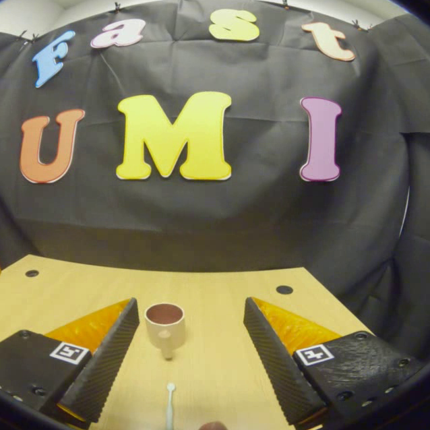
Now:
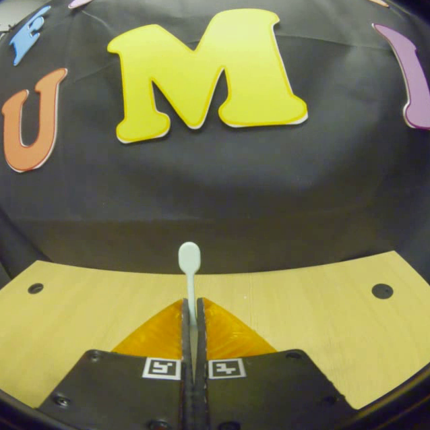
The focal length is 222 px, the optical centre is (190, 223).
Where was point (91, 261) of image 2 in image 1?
[80, 256]
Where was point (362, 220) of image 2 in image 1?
[268, 240]
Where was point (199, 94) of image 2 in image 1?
[170, 156]
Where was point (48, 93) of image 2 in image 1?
[68, 127]
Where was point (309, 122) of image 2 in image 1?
[232, 178]
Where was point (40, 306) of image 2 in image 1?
[35, 286]
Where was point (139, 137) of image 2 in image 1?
[130, 177]
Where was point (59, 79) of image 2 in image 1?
[78, 119]
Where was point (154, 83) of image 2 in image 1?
[144, 143]
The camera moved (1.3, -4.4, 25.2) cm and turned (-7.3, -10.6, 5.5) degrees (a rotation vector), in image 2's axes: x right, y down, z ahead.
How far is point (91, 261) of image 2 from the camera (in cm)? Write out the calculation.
Same point in image 1: (80, 256)
Lens distortion: too large to triangulate
Estimated depth ≈ 53.3 cm
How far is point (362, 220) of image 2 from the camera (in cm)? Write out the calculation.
Same point in image 1: (268, 240)
Lens distortion: too large to triangulate
Estimated depth ≈ 34.7 cm
